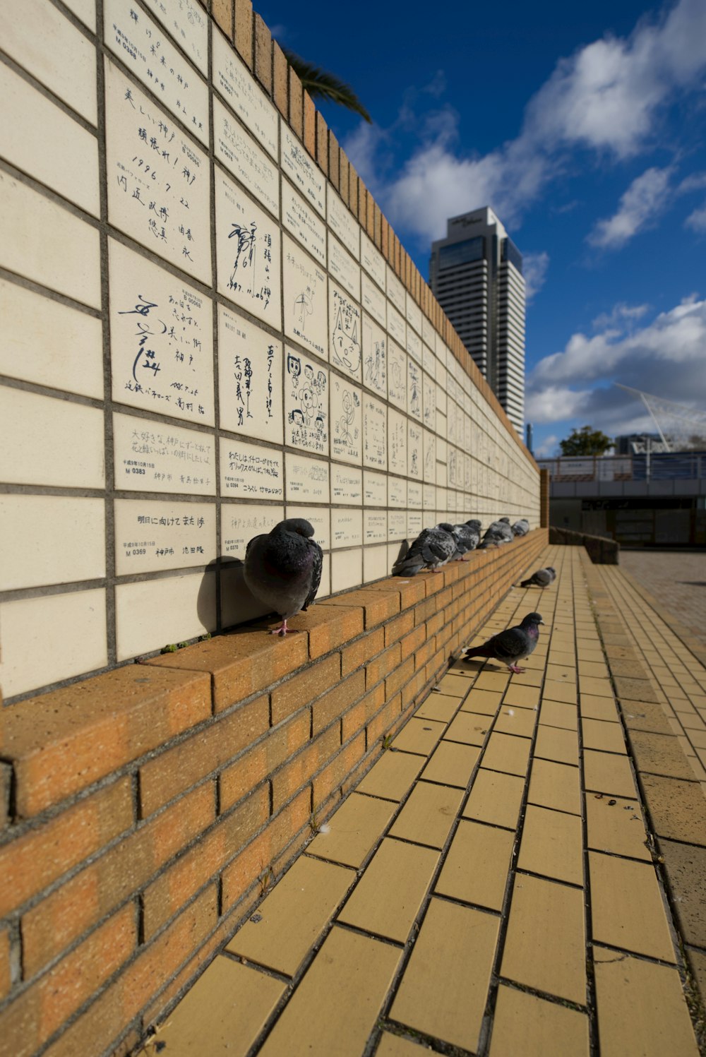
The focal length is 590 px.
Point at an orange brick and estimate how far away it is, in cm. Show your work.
Position in the image: (112, 878)
Endpoints: (23, 952), (212, 796)
Size in the image = sqrt((212 - 23)**2 + (952 - 796)**2) = 245 px
Real size ~ 18.9 cm
Distance from the camera = focal length * real size / size in the image = 590 * 18.9 / 245 = 45.5 cm
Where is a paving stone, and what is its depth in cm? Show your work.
Position in the image: (546, 938)
Endpoints: (536, 878), (558, 997)
Size in the image = sqrt((558 - 536)**2 + (997 - 878)**2) = 121 px
Real size ~ 12.2 cm
Distance from the camera = focal length * real size / size in the image = 590 * 12.2 / 121 = 59.5 cm
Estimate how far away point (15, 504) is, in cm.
48.3
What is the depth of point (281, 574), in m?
0.67
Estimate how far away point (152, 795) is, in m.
0.49
